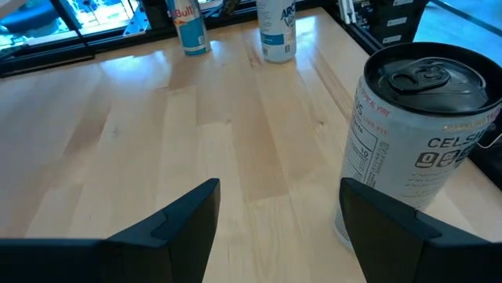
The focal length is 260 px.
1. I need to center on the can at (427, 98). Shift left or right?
From what I can see, right.
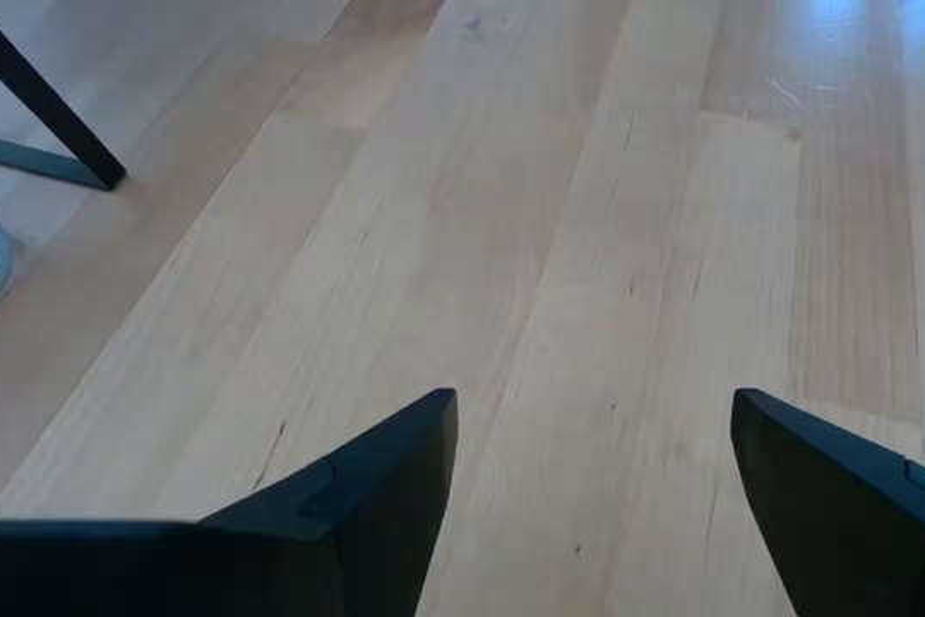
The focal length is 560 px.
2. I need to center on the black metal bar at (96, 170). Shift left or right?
From what I can see, left.
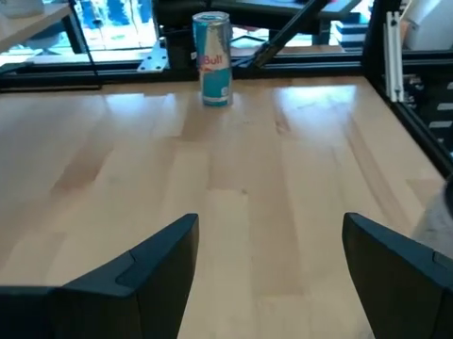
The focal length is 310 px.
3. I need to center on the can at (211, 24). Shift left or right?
From what I can see, left.
